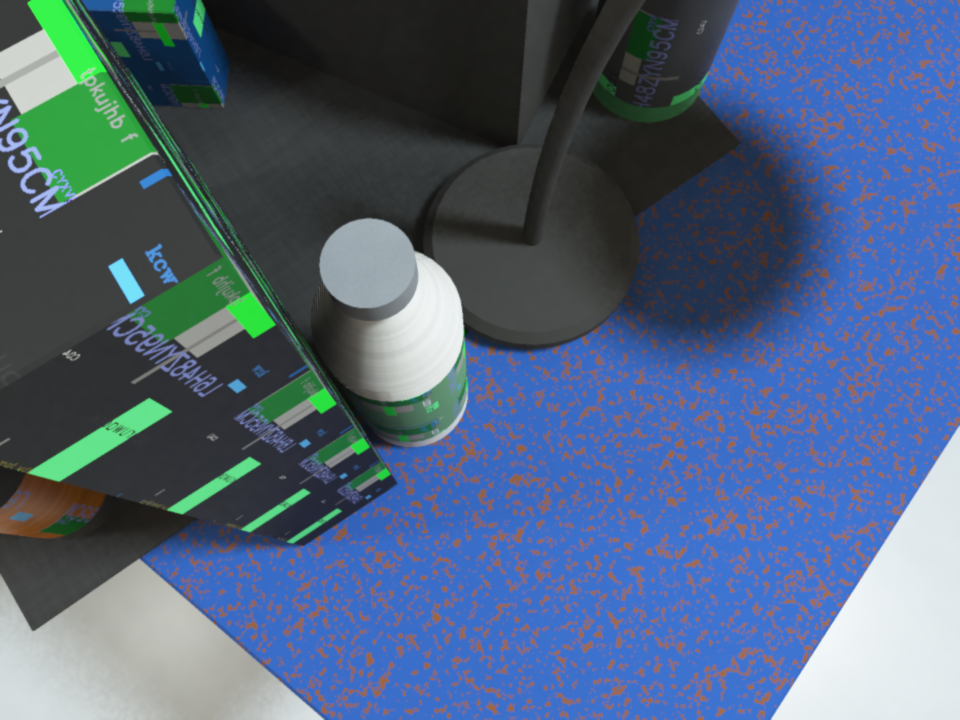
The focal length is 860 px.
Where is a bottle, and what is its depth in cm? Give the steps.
Position in the image: (391, 333)
Endpoints: (313, 338), (463, 327)
Apparent size = √((463 - 313)² + (338 - 327)²) = 150 px
Real size ≈ 5.5 cm
Depth = focal length × real size / apparent size = 860 × 5.5 / 150 = 31.5 cm
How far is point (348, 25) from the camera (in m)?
0.43
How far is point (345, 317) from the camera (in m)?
0.29
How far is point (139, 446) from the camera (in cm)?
18.7
